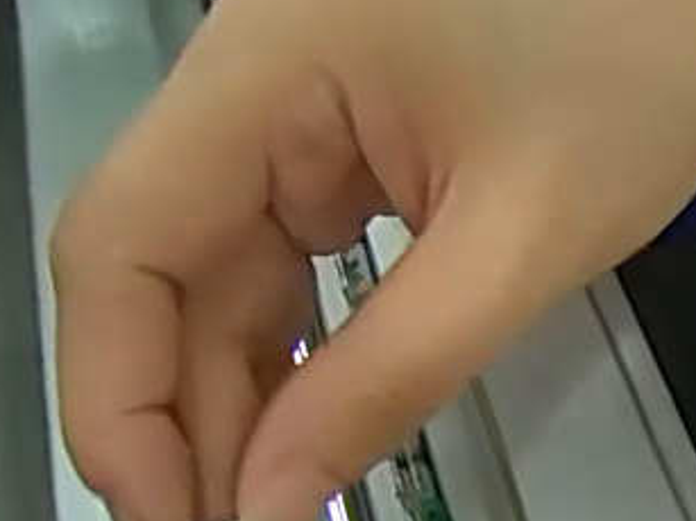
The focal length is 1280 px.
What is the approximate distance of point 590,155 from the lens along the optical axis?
18.7cm

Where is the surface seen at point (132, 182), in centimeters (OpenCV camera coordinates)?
(-2.8, -1.0, 16.9)

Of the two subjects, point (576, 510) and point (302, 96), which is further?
point (576, 510)

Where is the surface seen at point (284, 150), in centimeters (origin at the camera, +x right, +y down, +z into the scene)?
(-0.9, -1.5, 17.6)

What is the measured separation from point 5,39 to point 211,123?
0.317 metres

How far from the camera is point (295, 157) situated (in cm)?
17.8

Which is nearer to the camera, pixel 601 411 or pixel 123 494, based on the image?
pixel 123 494

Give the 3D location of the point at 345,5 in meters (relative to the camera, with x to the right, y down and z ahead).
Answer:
(0.000, -0.035, 0.173)

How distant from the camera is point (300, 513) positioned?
0.589 ft

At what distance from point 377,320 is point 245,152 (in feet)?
0.100

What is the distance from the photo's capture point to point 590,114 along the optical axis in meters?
0.186

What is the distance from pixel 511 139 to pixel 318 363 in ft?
0.137

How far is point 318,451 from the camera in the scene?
0.179m

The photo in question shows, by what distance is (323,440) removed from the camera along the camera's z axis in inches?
7.04

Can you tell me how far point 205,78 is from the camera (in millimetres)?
169

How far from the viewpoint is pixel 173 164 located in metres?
0.171

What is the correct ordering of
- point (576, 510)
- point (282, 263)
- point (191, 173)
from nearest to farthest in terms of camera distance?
point (191, 173) → point (282, 263) → point (576, 510)

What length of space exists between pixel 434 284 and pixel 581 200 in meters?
0.025

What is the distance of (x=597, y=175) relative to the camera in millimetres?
189

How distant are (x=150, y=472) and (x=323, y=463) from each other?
2.4 centimetres

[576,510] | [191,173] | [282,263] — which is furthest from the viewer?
[576,510]
